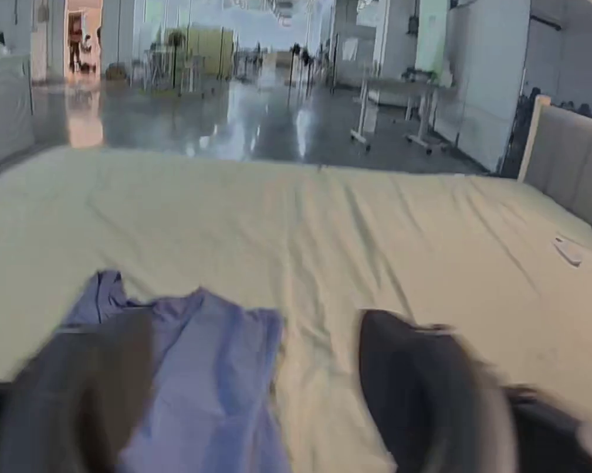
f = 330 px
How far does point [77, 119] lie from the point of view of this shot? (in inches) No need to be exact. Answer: It's 128 inches away.
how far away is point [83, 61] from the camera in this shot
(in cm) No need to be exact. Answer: I'd estimate 553 centimetres.
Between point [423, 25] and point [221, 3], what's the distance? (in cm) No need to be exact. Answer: About 456 centimetres, straight-line.
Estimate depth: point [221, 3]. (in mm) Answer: 5865 millimetres, roughly.
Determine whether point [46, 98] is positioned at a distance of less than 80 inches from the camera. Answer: no
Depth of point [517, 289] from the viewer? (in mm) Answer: Estimated at 632 millimetres.
